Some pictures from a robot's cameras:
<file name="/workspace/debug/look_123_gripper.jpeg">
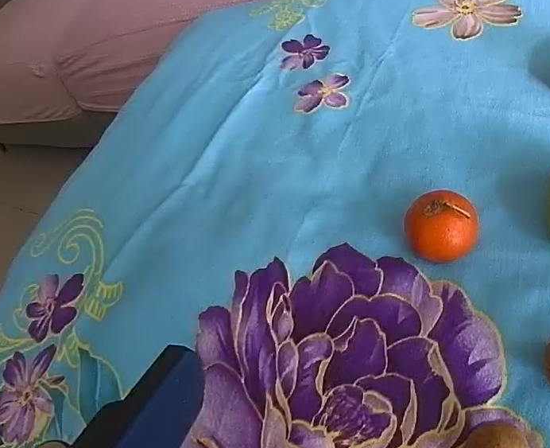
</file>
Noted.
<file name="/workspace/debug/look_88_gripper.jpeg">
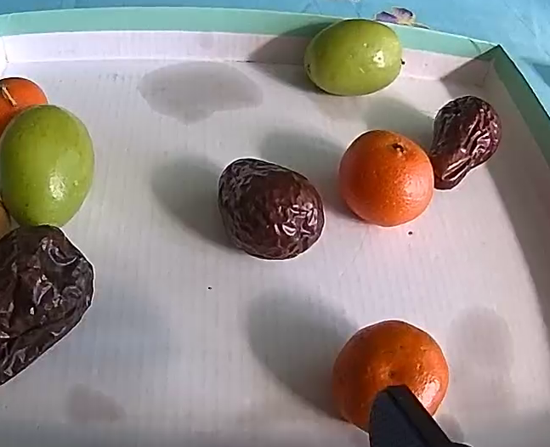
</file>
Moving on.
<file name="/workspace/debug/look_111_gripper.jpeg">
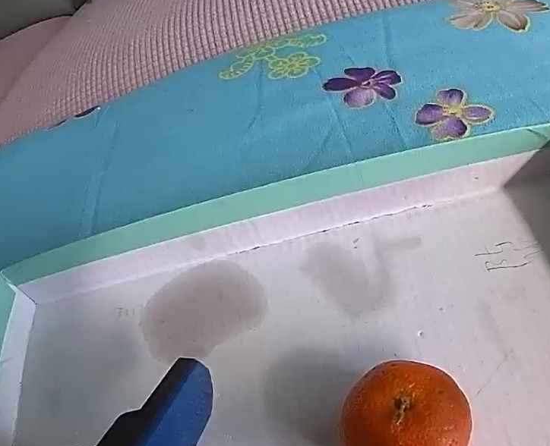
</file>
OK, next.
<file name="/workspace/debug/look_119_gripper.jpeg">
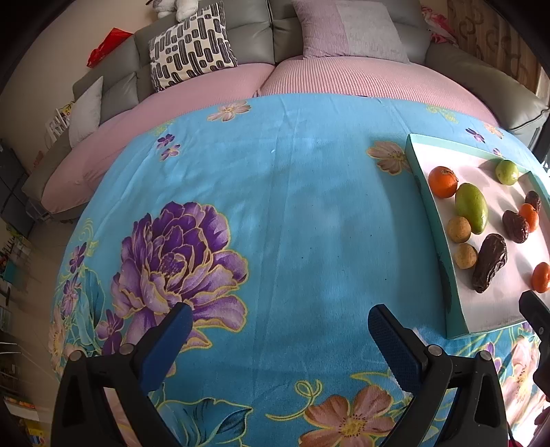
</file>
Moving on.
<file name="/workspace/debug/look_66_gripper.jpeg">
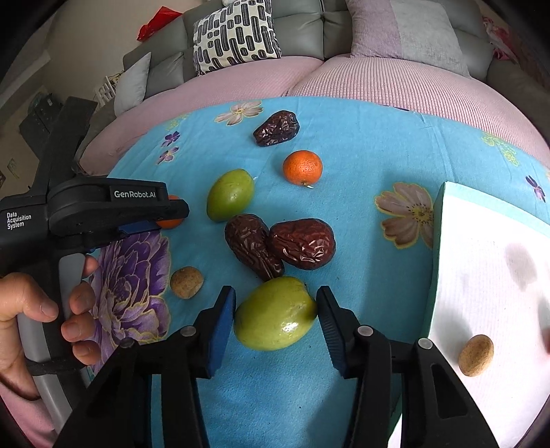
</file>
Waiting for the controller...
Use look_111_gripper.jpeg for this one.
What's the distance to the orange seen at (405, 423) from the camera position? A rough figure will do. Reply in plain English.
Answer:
I'd say 112 mm.
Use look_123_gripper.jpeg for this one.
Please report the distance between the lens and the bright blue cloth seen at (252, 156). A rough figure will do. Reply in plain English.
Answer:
About 324 mm.
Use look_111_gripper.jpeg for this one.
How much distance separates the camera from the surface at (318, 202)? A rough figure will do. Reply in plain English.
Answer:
That's 198 mm.
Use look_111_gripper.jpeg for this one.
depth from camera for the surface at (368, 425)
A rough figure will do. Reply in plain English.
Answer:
Roughly 118 mm.
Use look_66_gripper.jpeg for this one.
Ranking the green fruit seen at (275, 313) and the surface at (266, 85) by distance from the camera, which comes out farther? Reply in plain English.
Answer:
That's the surface at (266, 85).
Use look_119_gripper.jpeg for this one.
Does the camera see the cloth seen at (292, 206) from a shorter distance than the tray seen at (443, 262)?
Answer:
no
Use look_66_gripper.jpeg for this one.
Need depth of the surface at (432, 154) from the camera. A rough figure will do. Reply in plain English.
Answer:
170 mm or so.
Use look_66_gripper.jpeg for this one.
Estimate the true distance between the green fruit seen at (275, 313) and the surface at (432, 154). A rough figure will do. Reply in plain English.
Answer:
I get 229 mm.
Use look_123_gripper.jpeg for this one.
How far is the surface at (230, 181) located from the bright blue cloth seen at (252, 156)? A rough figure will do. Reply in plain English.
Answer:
The distance is about 24 mm.
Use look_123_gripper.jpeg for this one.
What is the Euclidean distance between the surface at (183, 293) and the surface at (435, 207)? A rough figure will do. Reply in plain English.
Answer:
My estimate is 145 mm.
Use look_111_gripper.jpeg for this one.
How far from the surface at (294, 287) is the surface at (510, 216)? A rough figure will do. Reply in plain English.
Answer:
~97 mm
